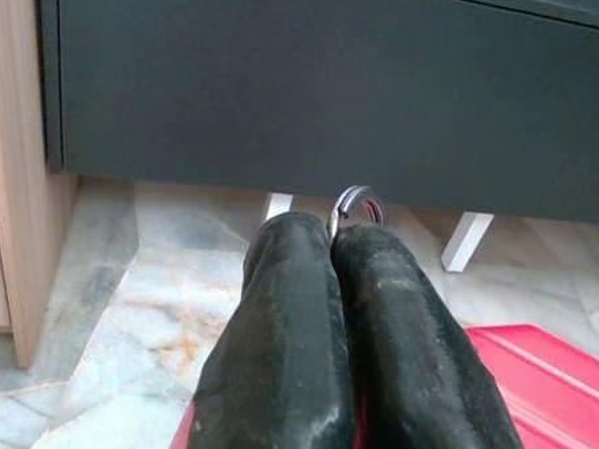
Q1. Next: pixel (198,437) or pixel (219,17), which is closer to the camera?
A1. Pixel (198,437).

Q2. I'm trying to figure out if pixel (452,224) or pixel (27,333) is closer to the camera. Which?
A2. Pixel (27,333).

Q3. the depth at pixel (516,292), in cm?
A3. 109 cm.

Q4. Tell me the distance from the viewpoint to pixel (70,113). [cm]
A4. 65 cm.

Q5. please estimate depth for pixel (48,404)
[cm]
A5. 68 cm.

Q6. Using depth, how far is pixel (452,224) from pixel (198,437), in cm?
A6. 122 cm.

